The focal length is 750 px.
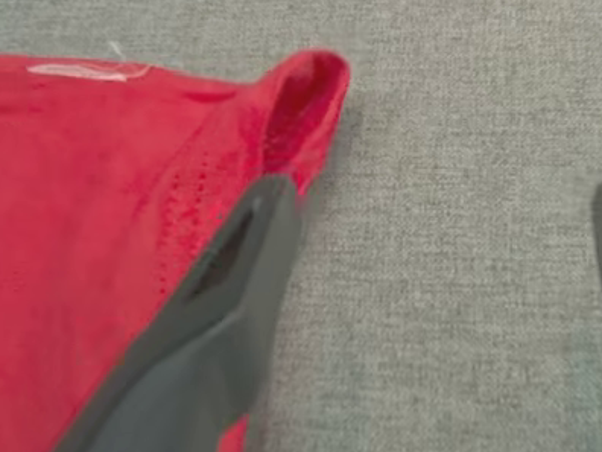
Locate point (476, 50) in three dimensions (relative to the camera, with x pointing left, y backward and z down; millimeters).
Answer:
(-44, -179, -43)

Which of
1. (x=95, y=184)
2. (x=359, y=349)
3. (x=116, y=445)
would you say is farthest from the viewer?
(x=95, y=184)

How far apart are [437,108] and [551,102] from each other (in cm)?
2.7

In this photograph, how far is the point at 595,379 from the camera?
149mm

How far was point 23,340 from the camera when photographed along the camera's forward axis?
179 mm

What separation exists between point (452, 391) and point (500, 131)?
6.0 cm

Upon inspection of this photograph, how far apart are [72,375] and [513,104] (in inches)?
4.47

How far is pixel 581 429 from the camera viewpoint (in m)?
0.15

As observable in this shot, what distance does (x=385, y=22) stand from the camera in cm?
18.9

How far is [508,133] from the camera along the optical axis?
0.17 metres

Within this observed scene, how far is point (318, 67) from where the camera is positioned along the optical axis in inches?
6.66

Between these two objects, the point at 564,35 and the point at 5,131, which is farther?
the point at 5,131

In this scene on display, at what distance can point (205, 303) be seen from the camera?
8.6 centimetres

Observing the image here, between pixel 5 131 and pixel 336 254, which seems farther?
pixel 5 131

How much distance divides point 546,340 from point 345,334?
0.139 ft

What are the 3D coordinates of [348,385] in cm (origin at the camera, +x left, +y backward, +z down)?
(-1.0, -16.1, 3.3)

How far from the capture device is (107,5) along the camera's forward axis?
0.698 ft

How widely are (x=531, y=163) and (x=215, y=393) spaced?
0.11m

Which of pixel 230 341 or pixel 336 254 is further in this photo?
pixel 336 254

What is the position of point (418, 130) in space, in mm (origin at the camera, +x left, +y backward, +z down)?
(-28, -176, -23)

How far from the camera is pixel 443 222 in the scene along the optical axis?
0.548 feet

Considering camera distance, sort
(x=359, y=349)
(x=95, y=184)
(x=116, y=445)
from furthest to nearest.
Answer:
(x=95, y=184)
(x=359, y=349)
(x=116, y=445)
